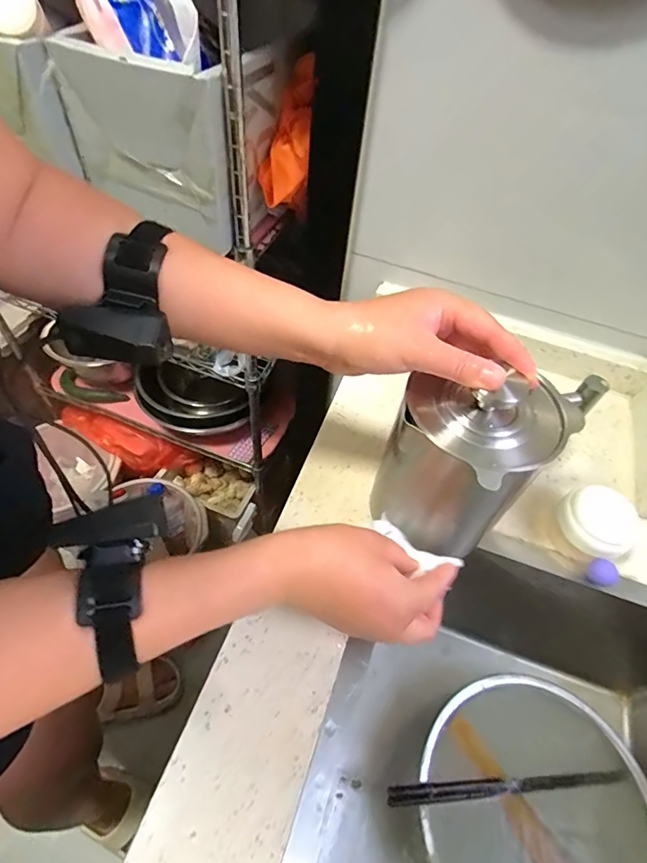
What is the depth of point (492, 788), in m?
0.44
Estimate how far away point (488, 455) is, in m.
0.33
